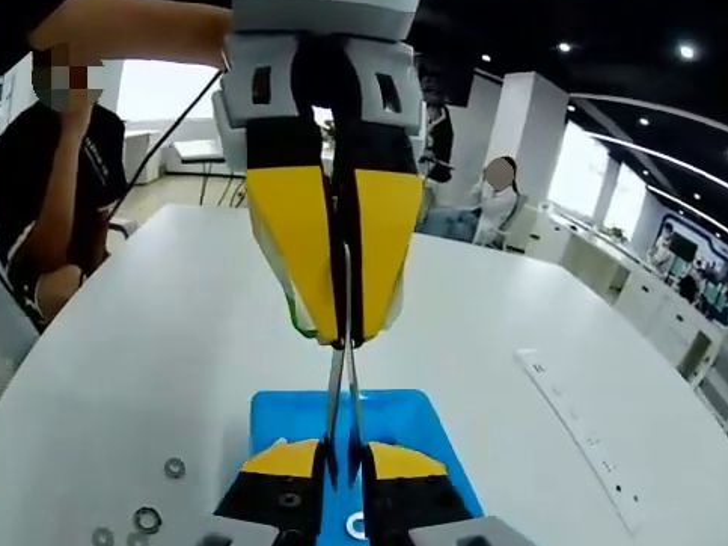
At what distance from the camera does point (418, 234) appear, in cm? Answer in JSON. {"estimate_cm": 78.9}
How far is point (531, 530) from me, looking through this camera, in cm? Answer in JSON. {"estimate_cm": 16.4}
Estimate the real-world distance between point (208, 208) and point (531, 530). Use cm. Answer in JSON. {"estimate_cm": 75.3}
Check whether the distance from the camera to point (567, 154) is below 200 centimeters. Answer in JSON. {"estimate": false}
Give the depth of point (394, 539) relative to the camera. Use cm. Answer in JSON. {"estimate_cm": 5.2}
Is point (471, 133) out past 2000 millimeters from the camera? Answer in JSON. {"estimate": true}
